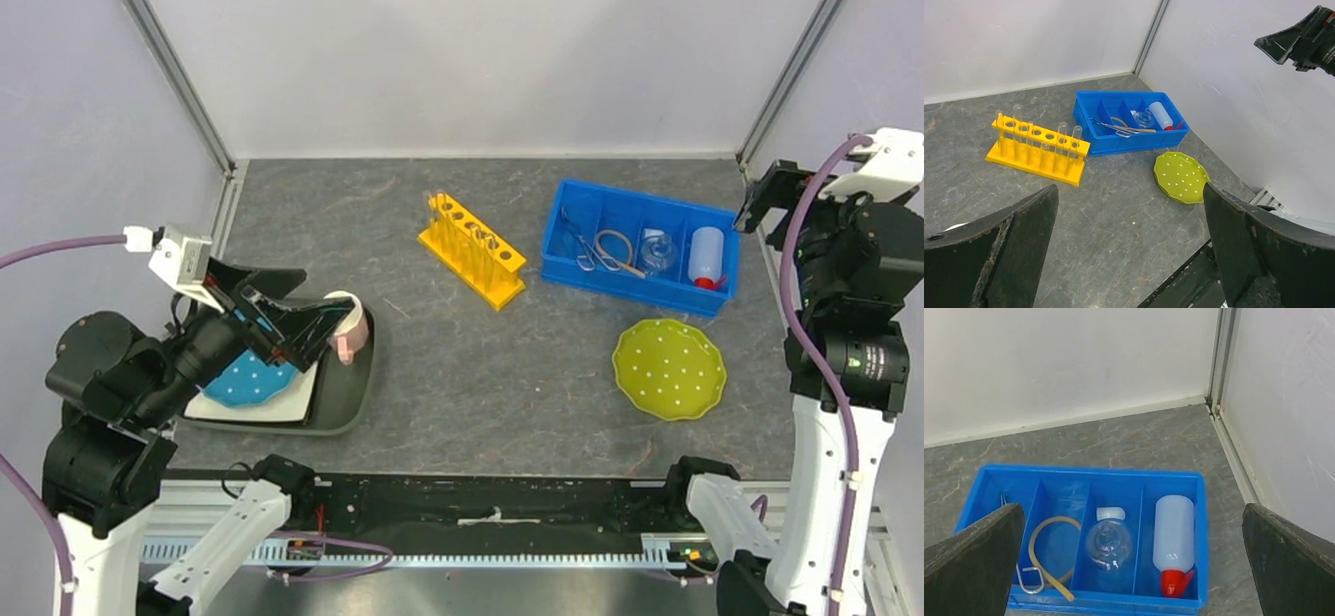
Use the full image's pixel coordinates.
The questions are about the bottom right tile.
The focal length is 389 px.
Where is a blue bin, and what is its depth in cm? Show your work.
Pixel: (1089, 475)
Opposite edges: (1079, 613), (1085, 468)
Span in pixels = √((1085 − 1079)² + (613 − 468)²) = 145 px
True span ≈ 20.7 cm
Distance from the camera = focal length × true span / span in pixels = 389 × 20.7 / 145 = 55.5 cm
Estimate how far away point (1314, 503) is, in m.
0.52
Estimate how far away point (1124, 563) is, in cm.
53.9
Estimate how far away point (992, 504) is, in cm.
62.2
